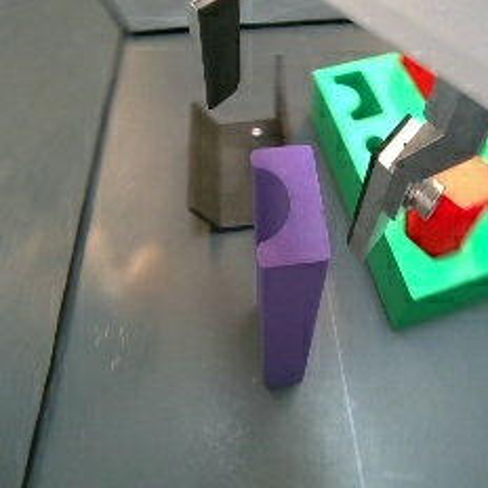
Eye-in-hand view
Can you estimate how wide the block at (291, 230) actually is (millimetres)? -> 34 mm
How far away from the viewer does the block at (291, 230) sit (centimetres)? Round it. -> 17 cm
